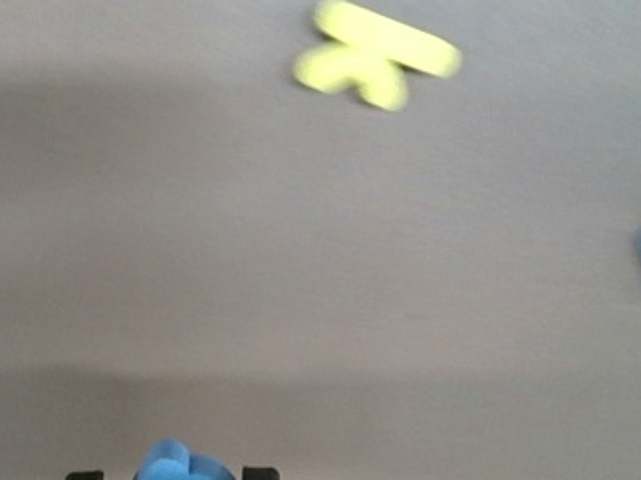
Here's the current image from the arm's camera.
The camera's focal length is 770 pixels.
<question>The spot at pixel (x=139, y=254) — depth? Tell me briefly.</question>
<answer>20 centimeters from the camera.</answer>
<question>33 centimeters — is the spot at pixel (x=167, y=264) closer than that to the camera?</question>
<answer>yes</answer>
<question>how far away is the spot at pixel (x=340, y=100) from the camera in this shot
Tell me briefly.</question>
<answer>Approximately 20 centimeters.</answer>
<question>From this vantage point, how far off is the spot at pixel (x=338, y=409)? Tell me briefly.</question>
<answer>Looks like 22 centimeters.</answer>
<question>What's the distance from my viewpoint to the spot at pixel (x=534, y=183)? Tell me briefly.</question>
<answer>Roughly 22 centimeters from the viewpoint.</answer>
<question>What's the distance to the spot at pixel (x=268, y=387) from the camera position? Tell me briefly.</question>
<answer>Approximately 22 centimeters.</answer>
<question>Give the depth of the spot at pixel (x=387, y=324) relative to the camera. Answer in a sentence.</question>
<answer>I'd estimate 22 centimeters.</answer>
